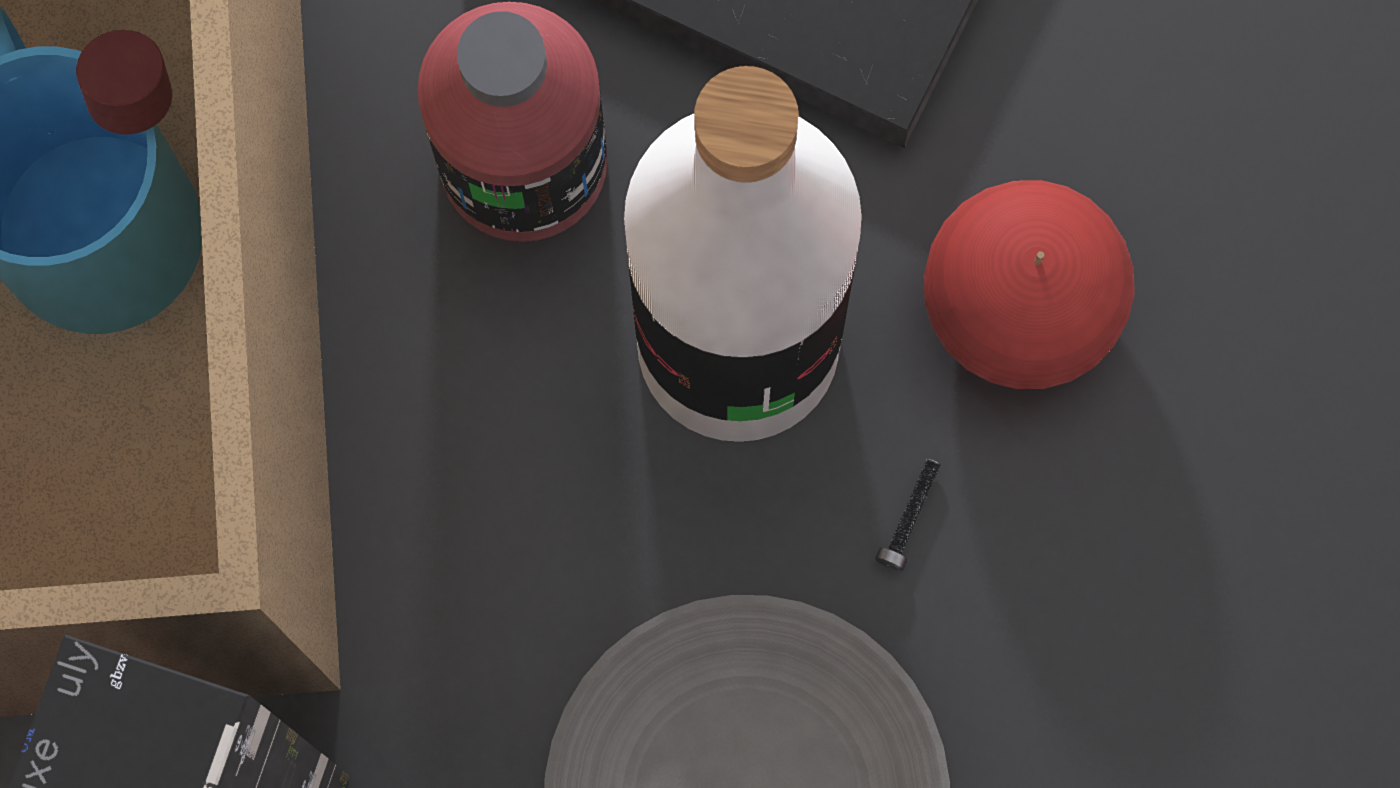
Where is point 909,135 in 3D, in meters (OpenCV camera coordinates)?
(0.079, -0.098, 1.252)

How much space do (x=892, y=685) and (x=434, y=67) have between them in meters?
0.28

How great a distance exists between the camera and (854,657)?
3.932ft

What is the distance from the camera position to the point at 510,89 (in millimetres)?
1122

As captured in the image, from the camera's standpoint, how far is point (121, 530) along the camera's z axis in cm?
122.6

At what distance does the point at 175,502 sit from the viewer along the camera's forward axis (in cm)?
122.8

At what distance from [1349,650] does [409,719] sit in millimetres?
346

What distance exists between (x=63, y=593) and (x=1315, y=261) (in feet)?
1.65

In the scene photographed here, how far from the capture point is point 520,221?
4.004ft

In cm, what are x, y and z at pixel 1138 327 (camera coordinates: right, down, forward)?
(16.5, -2.5, 124.3)

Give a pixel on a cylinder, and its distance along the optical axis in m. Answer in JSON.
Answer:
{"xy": [124, 82], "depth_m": 1.122}

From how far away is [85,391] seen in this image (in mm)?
1236

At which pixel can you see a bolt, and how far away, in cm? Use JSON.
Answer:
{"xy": [908, 519], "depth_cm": 122.0}

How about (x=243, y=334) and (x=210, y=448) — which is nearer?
(x=243, y=334)

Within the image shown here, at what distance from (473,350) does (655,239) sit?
217 millimetres

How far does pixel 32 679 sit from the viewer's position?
44.05 inches

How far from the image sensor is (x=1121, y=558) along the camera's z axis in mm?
1225

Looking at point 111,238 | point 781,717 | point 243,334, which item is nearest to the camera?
point 243,334

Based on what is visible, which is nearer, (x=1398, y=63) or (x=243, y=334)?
(x=243, y=334)
